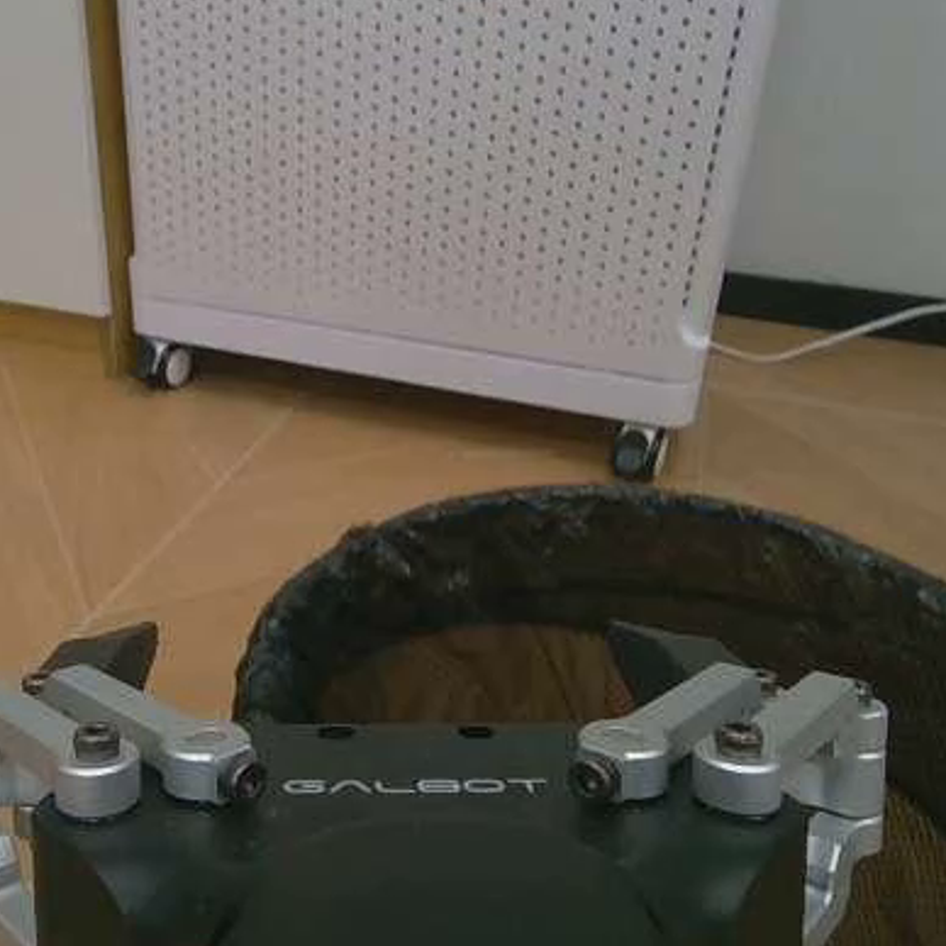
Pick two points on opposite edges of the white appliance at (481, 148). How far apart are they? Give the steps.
Physical size ≈ 54.6 cm
Opposite edges: (130, 148), (747, 148)
Size in the image = 747 − 130 = 617 px
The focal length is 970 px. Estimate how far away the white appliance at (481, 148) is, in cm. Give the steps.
Distance from the camera = focal length × physical size ÷ size in the image = 970 × 54.6 ÷ 617 = 85.8 cm
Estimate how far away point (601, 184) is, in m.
0.778
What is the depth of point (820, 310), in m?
1.212
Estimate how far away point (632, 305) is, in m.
0.811
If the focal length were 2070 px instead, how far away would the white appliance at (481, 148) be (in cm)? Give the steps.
Distance from the camera = focal length × physical size ÷ size in the image = 2070 × 54.6 ÷ 617 = 183.2 cm
